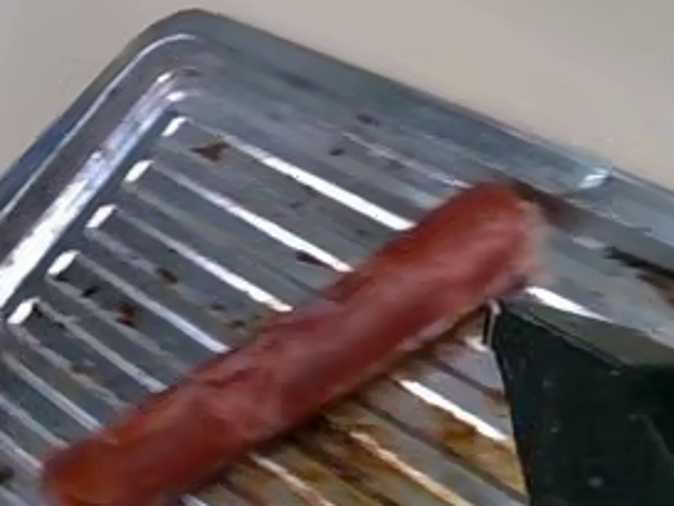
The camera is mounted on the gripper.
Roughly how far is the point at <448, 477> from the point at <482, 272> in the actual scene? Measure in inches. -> 1.3 in
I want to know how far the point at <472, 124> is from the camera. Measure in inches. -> 7.0 in
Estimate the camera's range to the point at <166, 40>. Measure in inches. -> 8.1 in
